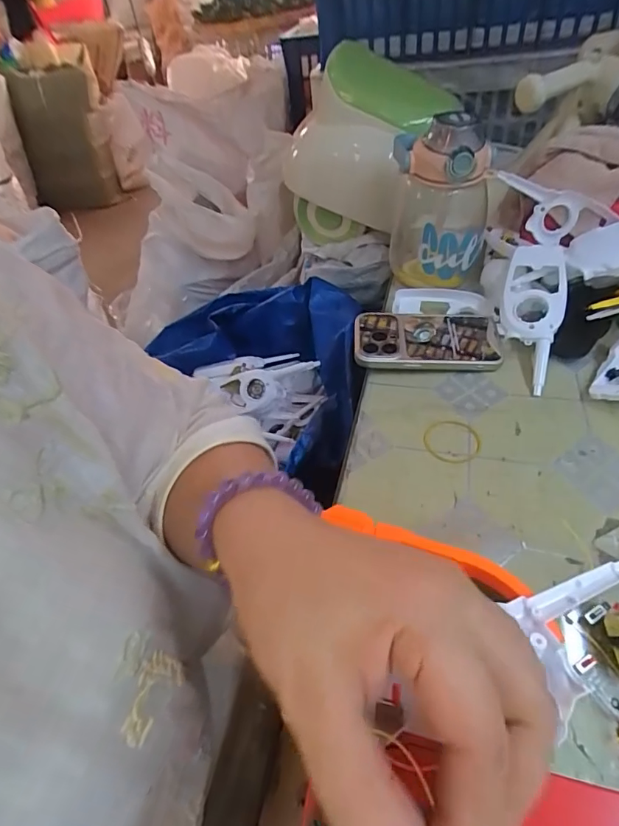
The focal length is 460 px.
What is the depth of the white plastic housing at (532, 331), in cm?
46.3
